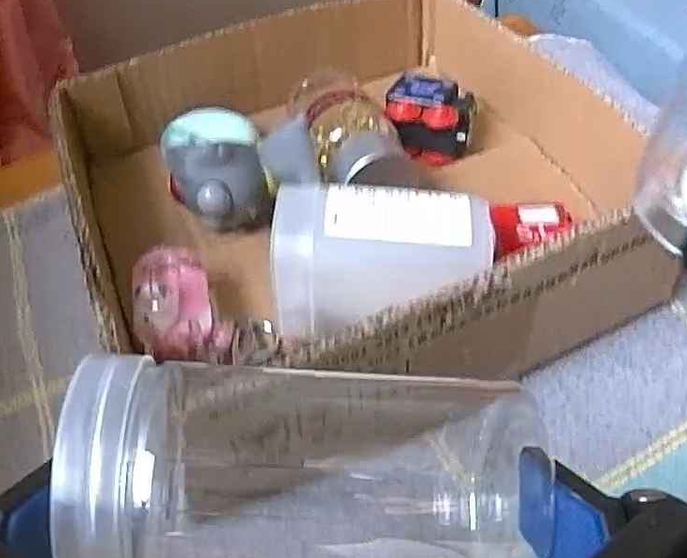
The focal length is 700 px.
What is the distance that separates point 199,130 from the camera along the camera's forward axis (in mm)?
376

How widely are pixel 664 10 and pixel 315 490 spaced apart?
34.92 inches

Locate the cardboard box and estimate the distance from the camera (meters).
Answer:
(503,317), 0.252 meters

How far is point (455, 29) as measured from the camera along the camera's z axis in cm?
41.4

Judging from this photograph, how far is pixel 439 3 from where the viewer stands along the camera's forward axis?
0.42 m

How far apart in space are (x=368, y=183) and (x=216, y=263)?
0.262ft

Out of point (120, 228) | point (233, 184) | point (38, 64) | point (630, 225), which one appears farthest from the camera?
point (38, 64)

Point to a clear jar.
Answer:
(296,491)

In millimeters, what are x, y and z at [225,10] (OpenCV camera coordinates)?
(-190, -439, 1079)

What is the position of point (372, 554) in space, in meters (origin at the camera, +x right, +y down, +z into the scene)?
(0.005, 0.048, 0.115)

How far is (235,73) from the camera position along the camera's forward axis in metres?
0.41

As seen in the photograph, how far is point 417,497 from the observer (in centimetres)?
11.9

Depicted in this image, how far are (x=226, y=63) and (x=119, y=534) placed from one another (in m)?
0.34

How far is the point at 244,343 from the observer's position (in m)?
0.29

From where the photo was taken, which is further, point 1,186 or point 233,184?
point 1,186

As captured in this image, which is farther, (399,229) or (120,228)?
(120,228)

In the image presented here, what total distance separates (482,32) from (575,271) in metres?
0.19

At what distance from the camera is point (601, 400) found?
0.29 m

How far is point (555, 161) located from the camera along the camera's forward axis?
36.7 cm
